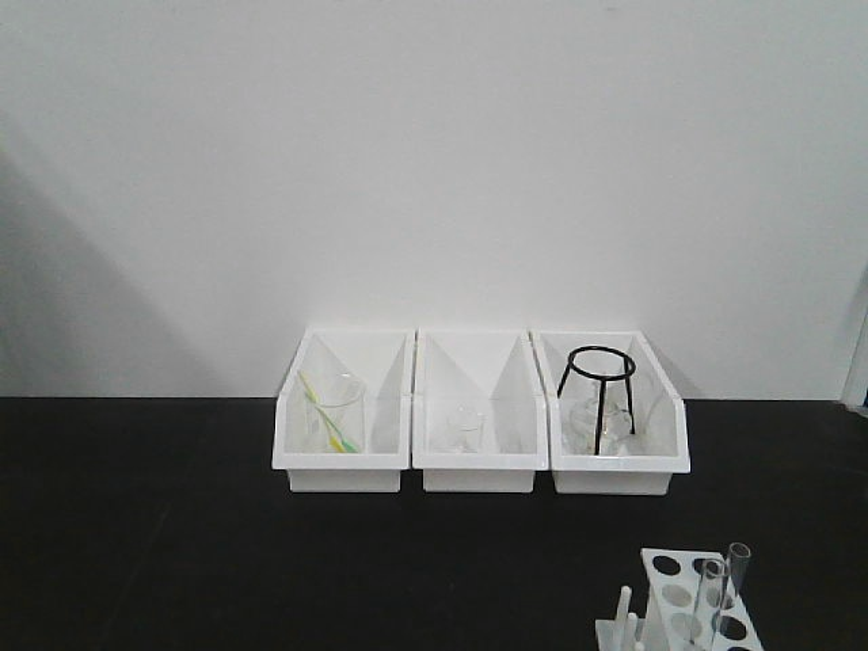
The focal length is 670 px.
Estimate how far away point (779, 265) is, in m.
0.899
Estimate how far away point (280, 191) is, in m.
0.860
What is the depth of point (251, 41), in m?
0.789
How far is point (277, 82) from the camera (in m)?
0.811
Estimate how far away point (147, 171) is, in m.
0.856
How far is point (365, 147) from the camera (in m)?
0.836
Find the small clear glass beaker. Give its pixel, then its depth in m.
(467, 408), 0.956 m
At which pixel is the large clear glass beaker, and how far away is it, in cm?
(332, 403), 95.7 cm
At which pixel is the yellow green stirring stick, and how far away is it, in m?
(337, 441), 0.872 m
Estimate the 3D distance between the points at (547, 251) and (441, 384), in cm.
24.3
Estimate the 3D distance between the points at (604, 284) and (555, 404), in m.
0.217
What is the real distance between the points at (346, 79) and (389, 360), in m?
0.378
